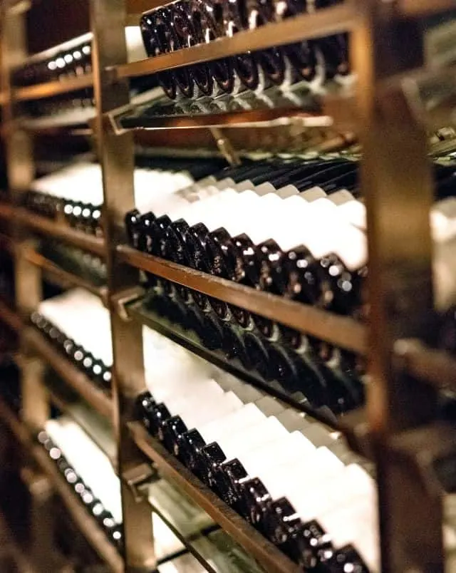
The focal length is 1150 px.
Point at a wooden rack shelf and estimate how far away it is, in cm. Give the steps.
Pixel: (256, 301)
Edge pixels: (117, 249), (365, 341)
Span in the image = √((365 - 117)² + (341 - 249)²) = 265 px
True span ≈ 52.0 cm
Distance from the camera = focal length × true span / span in the image = 1150 × 52.0 / 265 = 225.7 cm
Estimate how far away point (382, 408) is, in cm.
197.7
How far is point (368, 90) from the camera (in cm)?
191.2
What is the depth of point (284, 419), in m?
2.674
